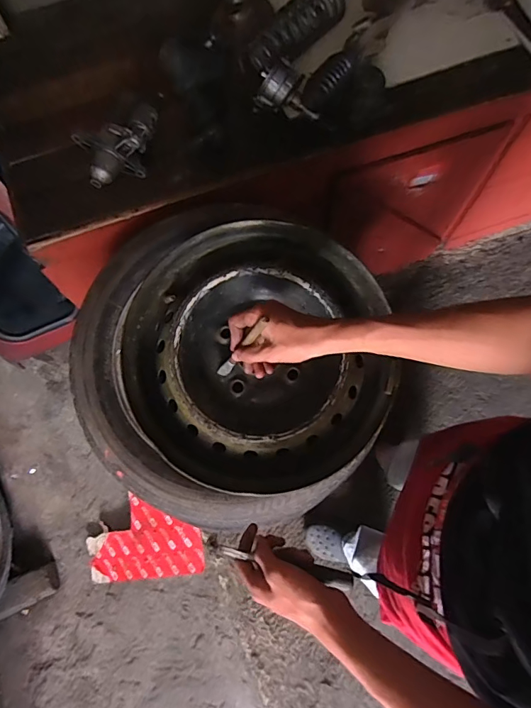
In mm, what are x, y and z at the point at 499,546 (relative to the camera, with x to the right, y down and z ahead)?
(205, 169, 391)

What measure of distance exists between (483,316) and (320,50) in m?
0.78

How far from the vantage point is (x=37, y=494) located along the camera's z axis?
142.2 cm

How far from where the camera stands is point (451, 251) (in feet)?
4.93

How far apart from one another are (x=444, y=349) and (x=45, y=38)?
113.1 centimetres

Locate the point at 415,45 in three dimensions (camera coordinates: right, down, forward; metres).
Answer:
(0.301, -0.624, 0.887)

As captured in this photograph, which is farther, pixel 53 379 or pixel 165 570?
pixel 53 379

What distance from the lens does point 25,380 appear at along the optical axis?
1514 mm

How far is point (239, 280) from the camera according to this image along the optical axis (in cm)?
62.4

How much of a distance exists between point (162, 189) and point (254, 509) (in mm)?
635

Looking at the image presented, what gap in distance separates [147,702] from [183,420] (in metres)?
1.15

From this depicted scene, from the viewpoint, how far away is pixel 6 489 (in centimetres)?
142.4

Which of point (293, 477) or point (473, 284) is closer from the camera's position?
point (293, 477)

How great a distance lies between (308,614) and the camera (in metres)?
0.43

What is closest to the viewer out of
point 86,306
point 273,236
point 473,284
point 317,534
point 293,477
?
point 293,477

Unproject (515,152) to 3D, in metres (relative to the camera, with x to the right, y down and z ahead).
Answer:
(0.631, -0.511, 1.122)

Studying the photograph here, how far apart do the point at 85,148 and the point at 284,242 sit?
464mm

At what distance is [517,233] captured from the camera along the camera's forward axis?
4.901 ft

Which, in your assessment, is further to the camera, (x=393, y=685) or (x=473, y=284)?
(x=473, y=284)

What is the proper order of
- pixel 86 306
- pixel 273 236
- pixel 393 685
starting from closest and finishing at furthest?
pixel 393 685, pixel 273 236, pixel 86 306

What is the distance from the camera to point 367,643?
412 millimetres

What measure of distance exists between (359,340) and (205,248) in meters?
0.29

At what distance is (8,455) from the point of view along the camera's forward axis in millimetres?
1454
